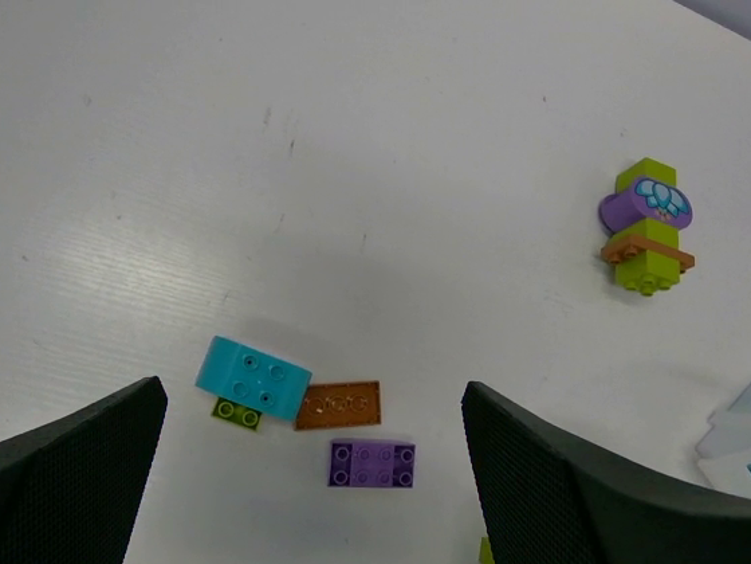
Would a robot be mistaken if it reported that the cyan brick seen at x=254, y=375 appears left of the purple brick seen at x=370, y=462 in the camera image?

No

Which side of the purple brick seen at x=370, y=462, left or right in the camera view, faces away from the cyan brick seen at x=254, y=375?

Right

Taking image rows numbered from the top, is the row of the purple brick seen at x=370, y=462 minus the row of the cyan brick seen at x=254, y=375 positive or negative?

Positive

